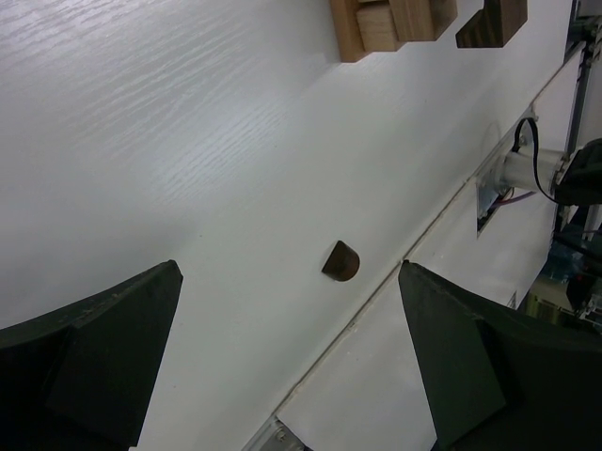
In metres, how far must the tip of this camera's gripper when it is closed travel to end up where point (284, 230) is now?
0.153

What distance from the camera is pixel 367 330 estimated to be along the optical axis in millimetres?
441

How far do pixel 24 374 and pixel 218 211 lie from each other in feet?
0.615

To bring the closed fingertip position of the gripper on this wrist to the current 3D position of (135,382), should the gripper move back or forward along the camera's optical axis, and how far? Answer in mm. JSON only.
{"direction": "back", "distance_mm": 37}

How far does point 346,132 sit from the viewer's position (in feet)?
1.040

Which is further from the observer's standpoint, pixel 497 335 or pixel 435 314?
pixel 435 314

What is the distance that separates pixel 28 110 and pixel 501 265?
81.2cm

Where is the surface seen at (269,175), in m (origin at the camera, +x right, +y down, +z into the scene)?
(-0.026, -0.037, 0.273)

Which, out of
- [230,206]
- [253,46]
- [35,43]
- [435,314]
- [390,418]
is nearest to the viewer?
[435,314]

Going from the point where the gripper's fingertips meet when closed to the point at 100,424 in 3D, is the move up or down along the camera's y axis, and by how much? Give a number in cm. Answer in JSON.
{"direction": "down", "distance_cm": 3.2}

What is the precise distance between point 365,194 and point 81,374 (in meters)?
0.307

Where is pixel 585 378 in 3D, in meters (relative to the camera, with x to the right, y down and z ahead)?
(0.040, 0.022, 0.052)

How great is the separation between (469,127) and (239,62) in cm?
35.6

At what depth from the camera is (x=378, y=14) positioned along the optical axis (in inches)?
9.91

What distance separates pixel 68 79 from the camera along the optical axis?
172 millimetres

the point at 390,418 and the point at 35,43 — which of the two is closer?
the point at 35,43

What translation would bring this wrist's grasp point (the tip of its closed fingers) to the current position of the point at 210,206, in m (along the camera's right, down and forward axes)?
(-0.056, -0.032, 0.097)

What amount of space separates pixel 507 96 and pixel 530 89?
0.313ft

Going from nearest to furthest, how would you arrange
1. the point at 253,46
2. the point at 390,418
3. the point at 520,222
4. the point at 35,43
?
the point at 35,43 < the point at 253,46 < the point at 390,418 < the point at 520,222

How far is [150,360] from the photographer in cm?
12.2

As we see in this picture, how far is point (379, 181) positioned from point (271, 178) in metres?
0.141

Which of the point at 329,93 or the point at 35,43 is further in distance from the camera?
the point at 329,93

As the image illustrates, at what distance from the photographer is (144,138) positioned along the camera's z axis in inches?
8.03

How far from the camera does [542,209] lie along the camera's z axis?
0.860m

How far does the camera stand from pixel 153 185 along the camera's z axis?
0.216 meters

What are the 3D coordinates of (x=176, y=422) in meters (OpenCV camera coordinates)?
(-0.100, 0.153, 0.285)

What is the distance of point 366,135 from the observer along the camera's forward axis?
13.24 inches
